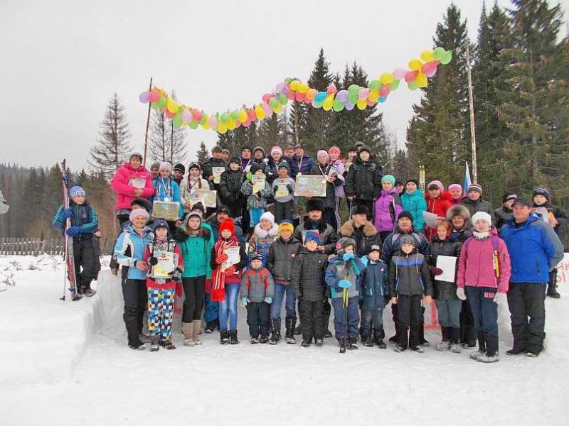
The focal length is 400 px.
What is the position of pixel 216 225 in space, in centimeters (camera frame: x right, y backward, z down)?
(-130, -773, 24)

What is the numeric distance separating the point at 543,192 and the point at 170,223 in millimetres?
7263

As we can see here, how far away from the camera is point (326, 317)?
707 cm

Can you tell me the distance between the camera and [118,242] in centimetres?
652

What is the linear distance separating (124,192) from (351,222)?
4342mm

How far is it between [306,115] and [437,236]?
27.0m

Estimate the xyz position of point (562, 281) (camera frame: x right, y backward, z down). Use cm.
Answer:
(629, -912, 155)

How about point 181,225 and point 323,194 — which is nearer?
point 181,225

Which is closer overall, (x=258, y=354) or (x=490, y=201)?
(x=258, y=354)

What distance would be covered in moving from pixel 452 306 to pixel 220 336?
3.88 metres

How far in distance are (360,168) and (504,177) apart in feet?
58.2

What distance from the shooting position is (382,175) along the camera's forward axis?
336 inches

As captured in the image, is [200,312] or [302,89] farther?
[302,89]

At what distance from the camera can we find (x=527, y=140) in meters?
23.5

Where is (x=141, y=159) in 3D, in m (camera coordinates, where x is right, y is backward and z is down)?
(-2.87, -8.10, -1.08)

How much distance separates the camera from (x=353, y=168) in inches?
335

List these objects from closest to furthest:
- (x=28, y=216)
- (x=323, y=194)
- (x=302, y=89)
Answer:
(x=323, y=194) → (x=302, y=89) → (x=28, y=216)

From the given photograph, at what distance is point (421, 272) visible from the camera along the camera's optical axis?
646cm

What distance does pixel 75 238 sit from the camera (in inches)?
288

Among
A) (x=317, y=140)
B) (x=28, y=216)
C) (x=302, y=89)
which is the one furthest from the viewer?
(x=28, y=216)

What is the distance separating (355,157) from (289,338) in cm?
401

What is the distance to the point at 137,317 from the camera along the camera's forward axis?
21.8 feet

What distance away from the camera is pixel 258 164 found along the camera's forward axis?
9172 mm
